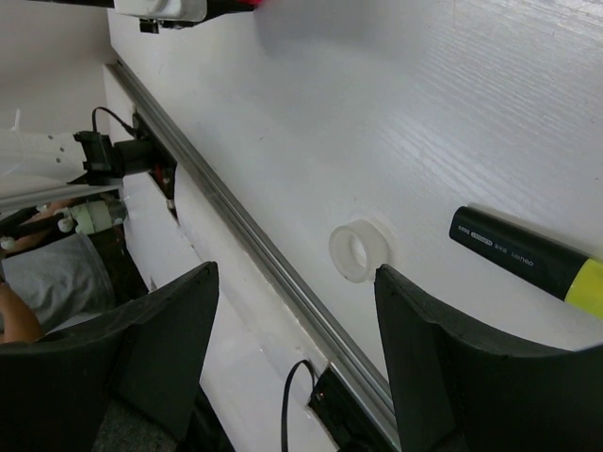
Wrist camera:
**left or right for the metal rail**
left

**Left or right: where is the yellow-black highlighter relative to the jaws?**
right

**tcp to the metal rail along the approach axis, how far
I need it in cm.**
21.0

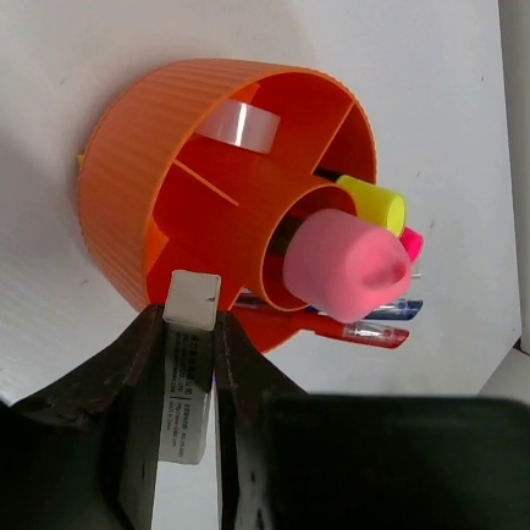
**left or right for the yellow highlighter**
right

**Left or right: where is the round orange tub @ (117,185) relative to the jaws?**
left

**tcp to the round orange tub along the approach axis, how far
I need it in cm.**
7.2

